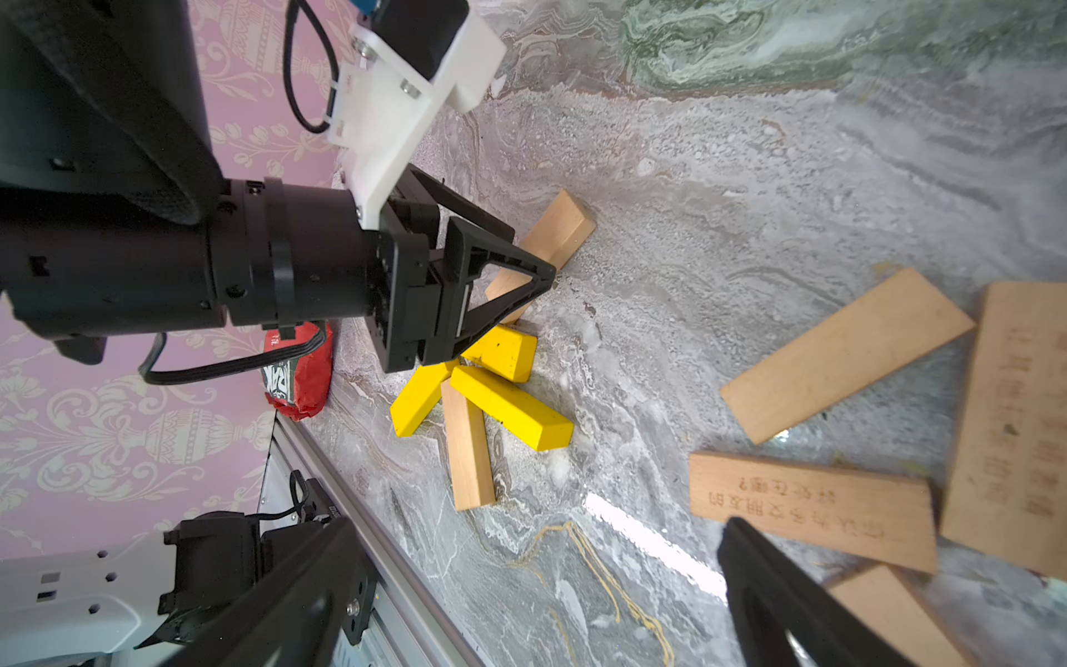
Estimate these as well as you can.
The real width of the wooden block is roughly 27 mm.
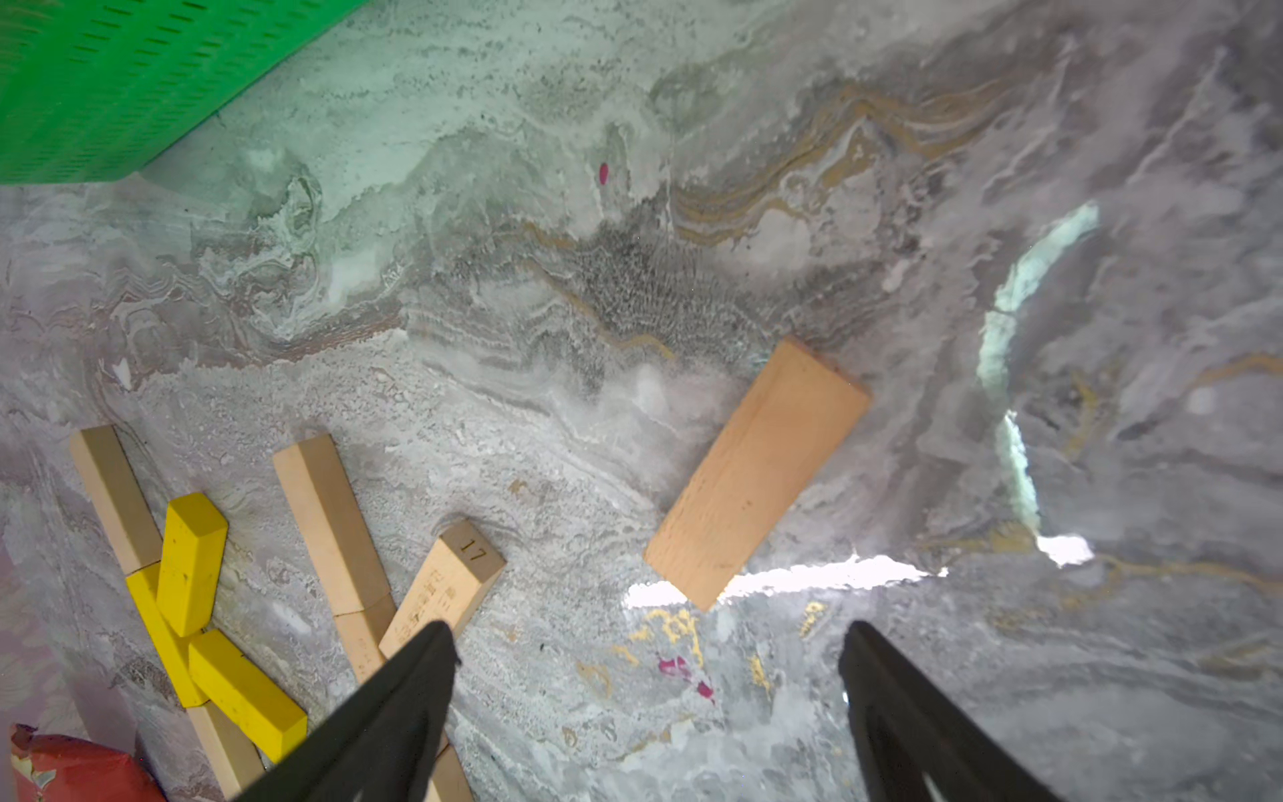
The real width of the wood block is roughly 25 mm.
